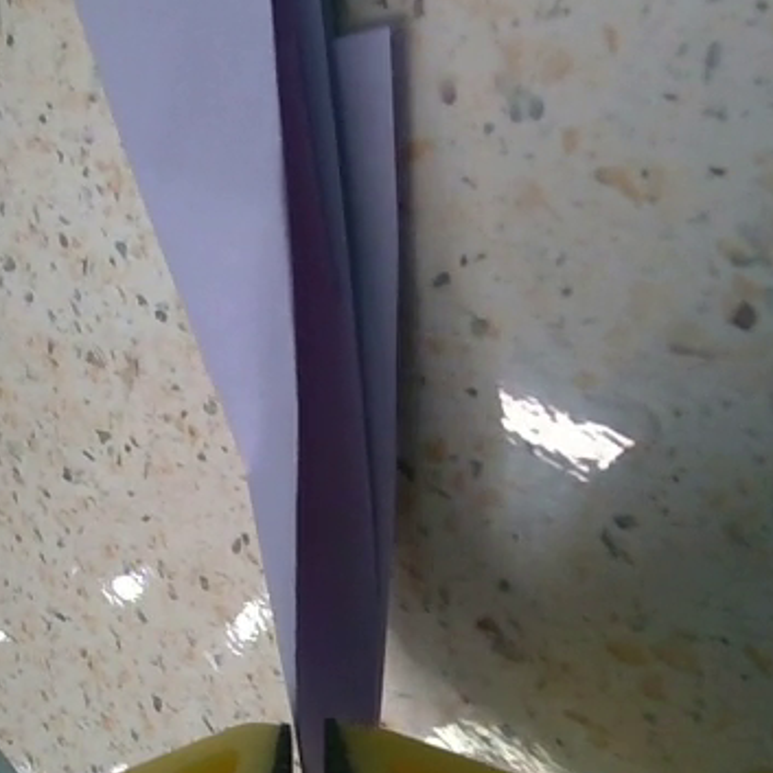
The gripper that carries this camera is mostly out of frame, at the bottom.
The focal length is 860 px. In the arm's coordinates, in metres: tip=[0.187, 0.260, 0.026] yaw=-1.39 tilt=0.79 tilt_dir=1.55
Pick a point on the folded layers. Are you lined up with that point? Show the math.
Folded layers: at (327, 351)
Going straight down, the gripper lands at: (424, 686)
Offset right in the image ≈ -0.009 m
Offset up in the image ≈ 0.042 m
Image right, in the arm's axes = (cos(yaw), sin(yaw)) = (cos(-1.39), sin(-1.39)) = (0.180, -0.984)
Image up, in the arm's axes = (-sin(yaw), cos(yaw)) = (0.984, 0.180)
Move = offset right × image right + offset up × image up = -0.009 × (0.180, -0.984) + 0.042 × (0.984, 0.180) = (0.040, 0.016) m
New position = tip + move = (0.187, 0.260) + (0.040, 0.016) = (0.227, 0.276) m
Distance to move = √(0.040² + 0.016²) = 0.043 m
Lined up (within 0.02 m)? 0.043 ≥ 0.02, so no
